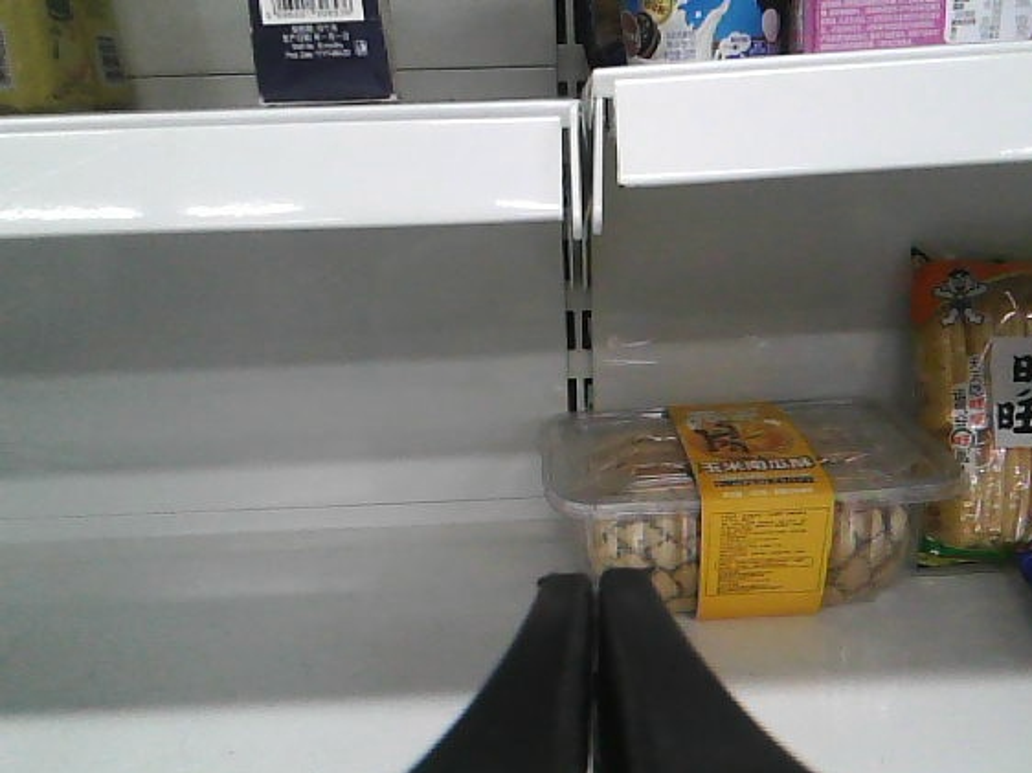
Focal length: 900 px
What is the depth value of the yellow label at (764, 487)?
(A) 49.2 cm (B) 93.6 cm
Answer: A
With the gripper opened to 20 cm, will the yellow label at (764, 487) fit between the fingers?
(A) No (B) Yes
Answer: B
